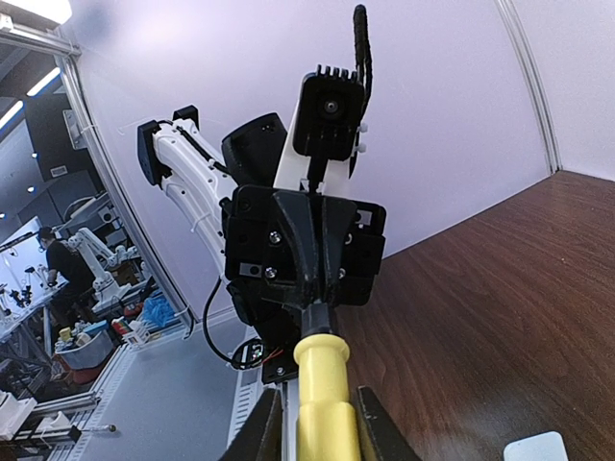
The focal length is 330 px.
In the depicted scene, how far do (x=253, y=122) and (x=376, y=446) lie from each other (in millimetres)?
248

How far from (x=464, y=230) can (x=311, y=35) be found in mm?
514

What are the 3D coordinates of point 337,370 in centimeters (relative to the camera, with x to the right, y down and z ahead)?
(0.8, 4.2, 9.0)

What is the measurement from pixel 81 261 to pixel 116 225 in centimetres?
288.5

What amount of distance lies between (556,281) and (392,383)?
269 mm

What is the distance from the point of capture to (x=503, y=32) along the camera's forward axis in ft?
2.027

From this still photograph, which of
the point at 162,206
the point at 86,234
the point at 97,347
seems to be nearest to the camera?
the point at 162,206

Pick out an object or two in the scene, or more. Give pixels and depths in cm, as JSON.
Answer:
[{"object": "person", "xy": [53, 254], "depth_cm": 284.6}]

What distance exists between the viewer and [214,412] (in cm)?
42.3

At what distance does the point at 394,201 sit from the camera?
70.4 centimetres

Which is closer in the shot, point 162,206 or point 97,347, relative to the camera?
point 162,206

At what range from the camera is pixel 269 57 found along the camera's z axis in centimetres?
60.3

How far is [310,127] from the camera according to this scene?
0.181 meters

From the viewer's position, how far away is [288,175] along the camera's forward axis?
0.209 m

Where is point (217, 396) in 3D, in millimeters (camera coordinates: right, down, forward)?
(-151, 267, 459)

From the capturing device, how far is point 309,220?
6.35 inches

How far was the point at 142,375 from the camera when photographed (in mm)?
601

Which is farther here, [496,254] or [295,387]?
[496,254]
